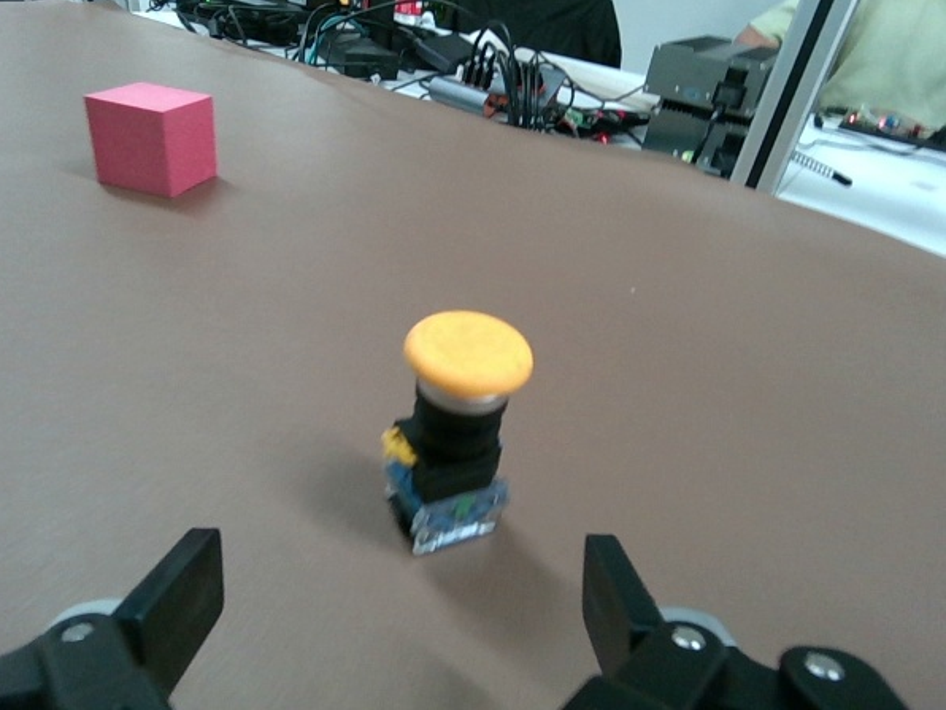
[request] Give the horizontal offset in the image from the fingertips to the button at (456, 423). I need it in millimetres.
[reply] right 14
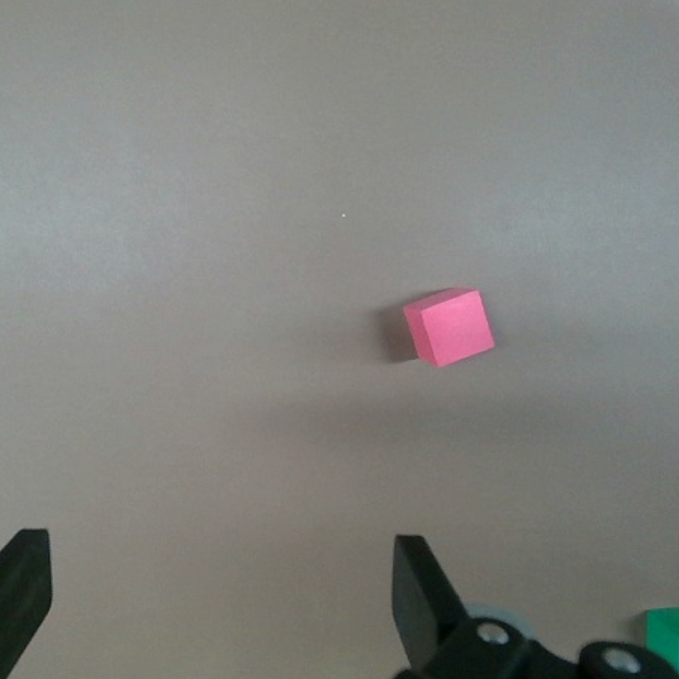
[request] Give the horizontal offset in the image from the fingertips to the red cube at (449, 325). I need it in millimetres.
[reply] right 193
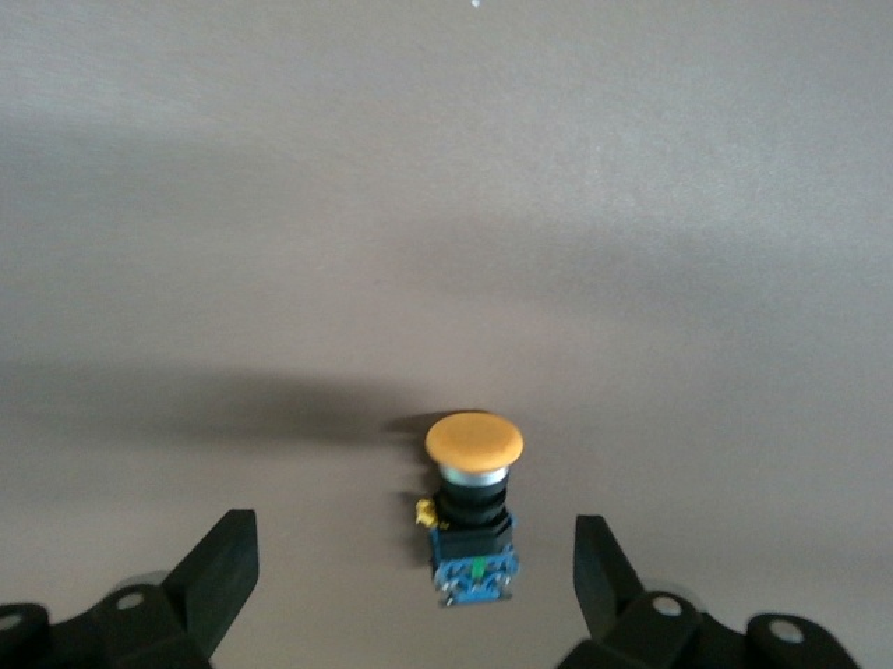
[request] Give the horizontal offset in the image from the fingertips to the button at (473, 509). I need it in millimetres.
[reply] right 19
